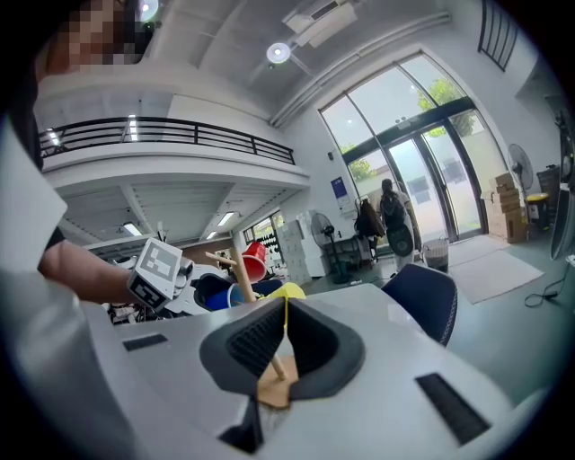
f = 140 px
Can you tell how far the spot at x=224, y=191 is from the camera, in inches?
111 inches
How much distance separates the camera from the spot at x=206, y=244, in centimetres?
497 centimetres
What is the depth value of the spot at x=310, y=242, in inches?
126 inches
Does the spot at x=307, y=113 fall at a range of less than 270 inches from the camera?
Yes
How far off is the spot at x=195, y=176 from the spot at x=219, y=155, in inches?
20 inches
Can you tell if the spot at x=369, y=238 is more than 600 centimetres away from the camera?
No
